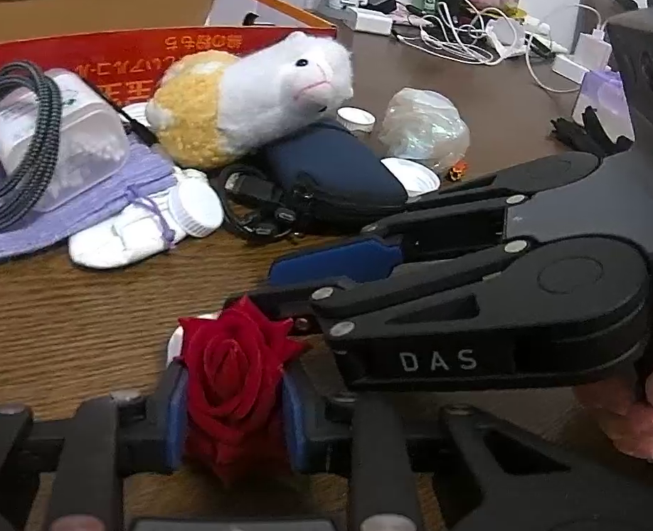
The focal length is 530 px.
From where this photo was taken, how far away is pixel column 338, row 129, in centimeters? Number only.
31.9

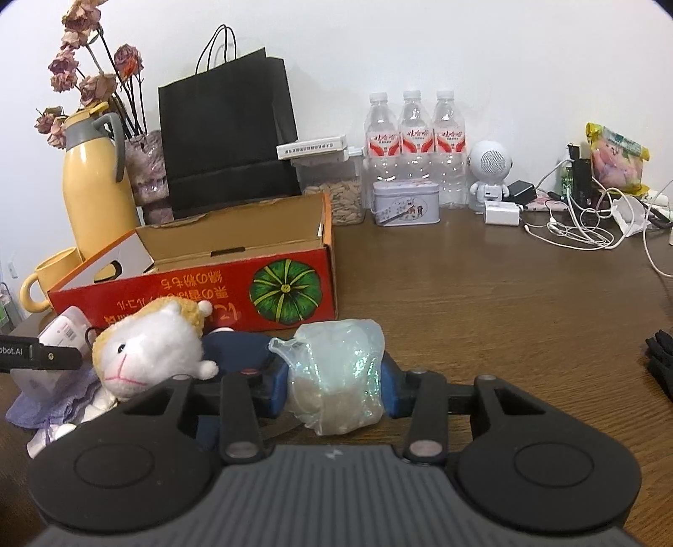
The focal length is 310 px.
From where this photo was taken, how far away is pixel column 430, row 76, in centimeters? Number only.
48.5

